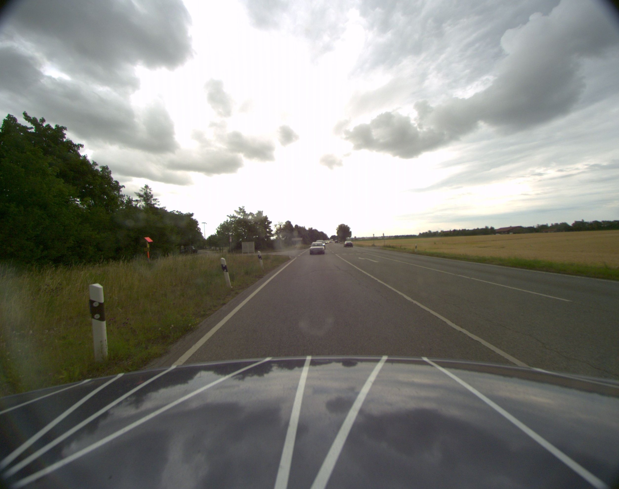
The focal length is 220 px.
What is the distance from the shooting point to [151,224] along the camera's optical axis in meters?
17.1

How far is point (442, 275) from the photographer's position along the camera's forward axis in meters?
10.1

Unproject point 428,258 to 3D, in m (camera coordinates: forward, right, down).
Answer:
(18.48, 9.85, 1.17)

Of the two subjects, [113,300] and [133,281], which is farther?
[133,281]

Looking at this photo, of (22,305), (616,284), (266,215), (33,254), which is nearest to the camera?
(22,305)

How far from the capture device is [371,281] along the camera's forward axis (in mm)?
8775

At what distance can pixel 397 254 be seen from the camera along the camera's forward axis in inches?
944

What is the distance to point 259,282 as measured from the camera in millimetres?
9301

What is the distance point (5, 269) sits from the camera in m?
9.77

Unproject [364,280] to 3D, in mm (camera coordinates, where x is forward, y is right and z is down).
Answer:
(9284, 2301, 1469)

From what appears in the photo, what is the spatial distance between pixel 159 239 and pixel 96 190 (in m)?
6.17

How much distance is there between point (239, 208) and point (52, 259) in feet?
123

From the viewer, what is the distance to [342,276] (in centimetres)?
1034

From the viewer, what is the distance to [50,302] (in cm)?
574

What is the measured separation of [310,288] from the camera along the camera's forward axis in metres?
7.78

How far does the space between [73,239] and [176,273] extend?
5859 mm

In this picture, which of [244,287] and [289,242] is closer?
[244,287]

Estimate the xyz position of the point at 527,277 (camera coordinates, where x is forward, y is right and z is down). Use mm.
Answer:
(9198, 8930, 1354)

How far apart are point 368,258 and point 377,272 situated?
8.79 metres

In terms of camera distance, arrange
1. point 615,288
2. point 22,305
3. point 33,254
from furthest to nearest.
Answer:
1. point 33,254
2. point 615,288
3. point 22,305

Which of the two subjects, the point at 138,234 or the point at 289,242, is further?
the point at 289,242

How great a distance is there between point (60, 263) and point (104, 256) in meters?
2.25

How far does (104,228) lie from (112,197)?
7620 millimetres
